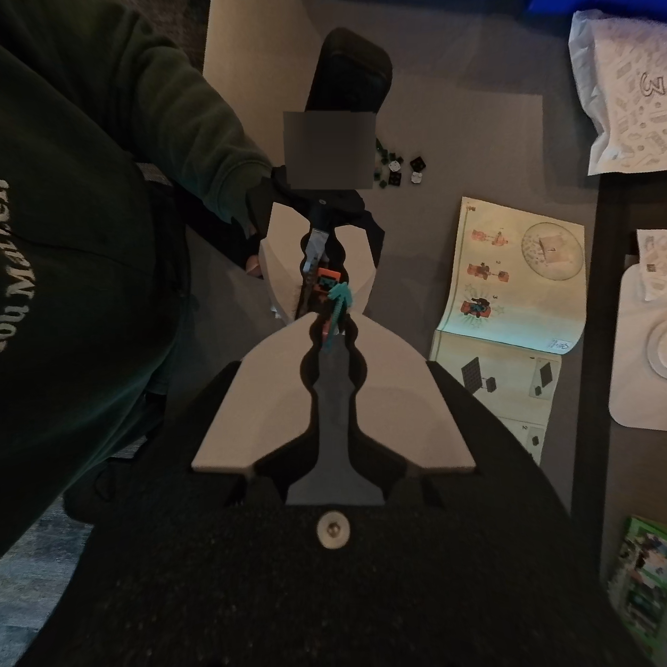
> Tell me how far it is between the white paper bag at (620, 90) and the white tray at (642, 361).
352 mm.
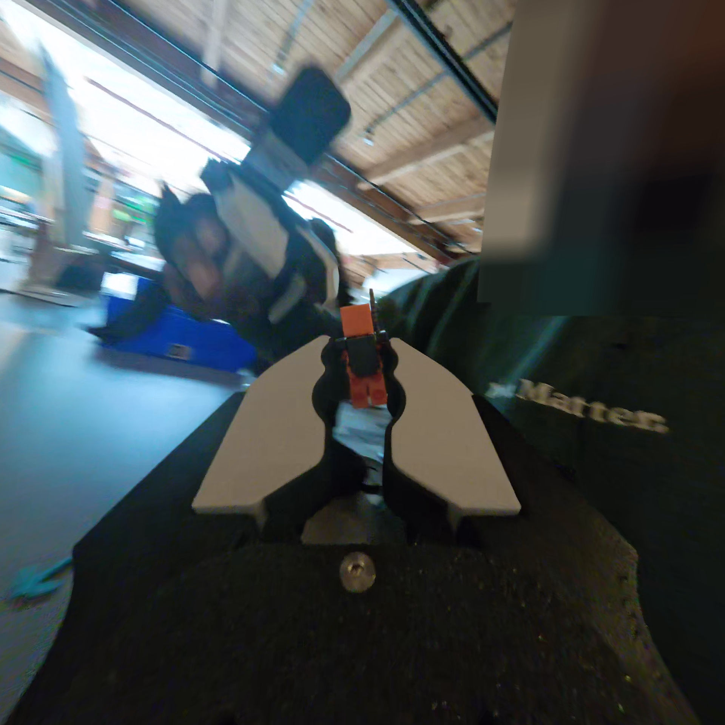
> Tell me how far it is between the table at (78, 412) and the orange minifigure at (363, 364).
348 mm.
